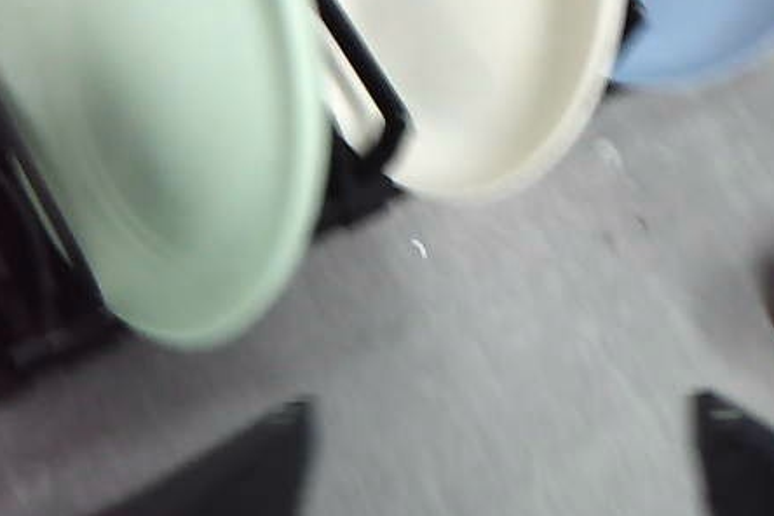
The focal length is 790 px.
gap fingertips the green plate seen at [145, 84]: 23.3 cm
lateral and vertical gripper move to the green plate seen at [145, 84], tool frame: left 13.2 cm / up 2.9 cm
